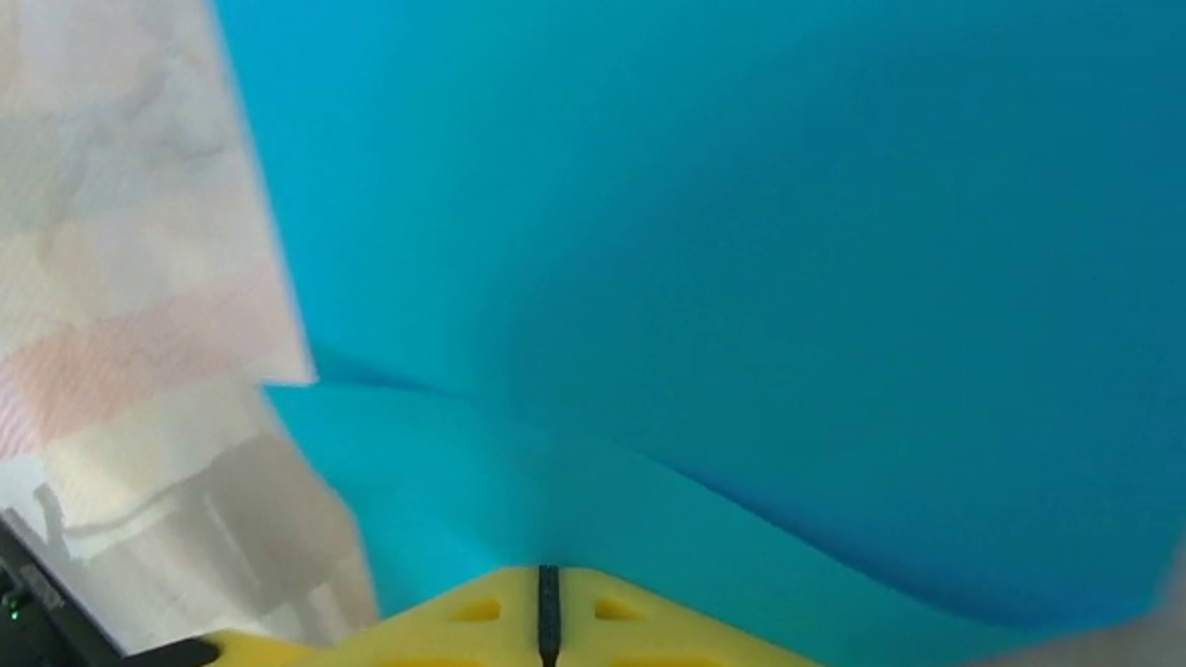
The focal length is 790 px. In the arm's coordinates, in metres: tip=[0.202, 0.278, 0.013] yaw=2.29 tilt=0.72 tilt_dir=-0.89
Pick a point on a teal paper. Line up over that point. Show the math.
Teal paper: at (743, 160)
Where the gripper would land: (571, 591)
Offset right in the picture ≈ 0.018 m
Offset up in the picture ≈ 0.056 m
Picture right, in the arm's axes = (cos(yaw), sin(yaw)) = (cos(2.29), sin(2.29)) = (-0.659, 0.752)
Picture up, in the arm's axes = (-sin(yaw), cos(yaw)) = (-0.752, -0.659)
Move = offset right · picture right + offset up · picture up = 0.018 · (-0.659, 0.752) + 0.056 · (-0.752, -0.659) = (-0.054, -0.023) m
Goal = tip + move = (0.202, 0.278) + (-0.054, -0.023) = (0.148, 0.255) m
Length of the move = √((-0.054)² + (-0.023)²) = 0.059 m
Lined up already (within 0.02 m)? 0.059 ≥ 0.02, so no
